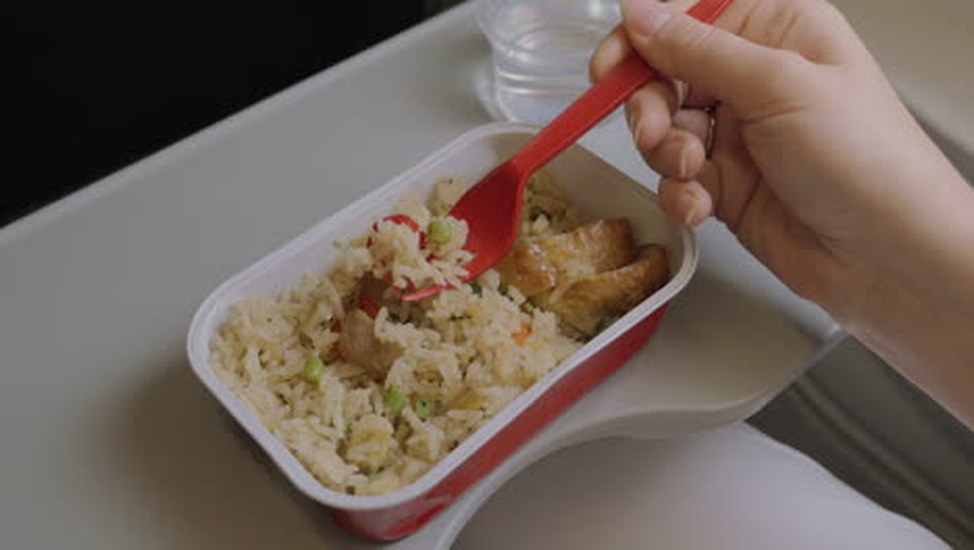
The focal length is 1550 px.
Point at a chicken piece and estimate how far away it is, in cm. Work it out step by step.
Location: (569, 257)
Opposite edges: (500, 276), (631, 236)
Size in pixels = sqrt((631 - 500)^2 + (276 - 236)^2) = 137 px
Physical size: about 4.4 cm
Distance = focal length * physical size / size in pixels = 1550 * 4.4 / 137 = 49.8 cm
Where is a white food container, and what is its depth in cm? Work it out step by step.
Location: (517, 415)
Opposite edges: (254, 436), (658, 207)
Size in pixels = sqrt((658 - 254)^2 + (436 - 207)^2) = 464 px
Physical size: about 14.6 cm
Distance = focal length * physical size / size in pixels = 1550 * 14.6 / 464 = 48.8 cm
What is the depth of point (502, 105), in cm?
58.5
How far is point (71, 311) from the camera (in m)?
0.525
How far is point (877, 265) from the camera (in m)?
0.510
